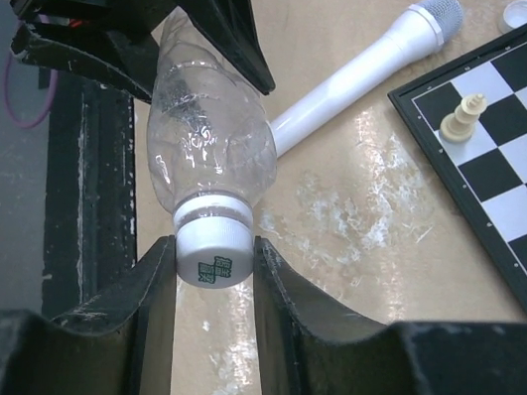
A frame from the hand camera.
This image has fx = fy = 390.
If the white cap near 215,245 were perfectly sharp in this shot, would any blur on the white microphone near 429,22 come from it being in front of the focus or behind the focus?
behind the focus
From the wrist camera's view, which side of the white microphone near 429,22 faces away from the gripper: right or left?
right
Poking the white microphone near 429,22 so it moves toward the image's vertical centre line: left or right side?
right
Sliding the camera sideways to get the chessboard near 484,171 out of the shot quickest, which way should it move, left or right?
left
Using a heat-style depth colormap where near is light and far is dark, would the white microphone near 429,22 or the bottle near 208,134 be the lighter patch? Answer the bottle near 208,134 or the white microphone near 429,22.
the bottle
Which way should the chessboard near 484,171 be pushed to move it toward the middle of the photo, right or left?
left
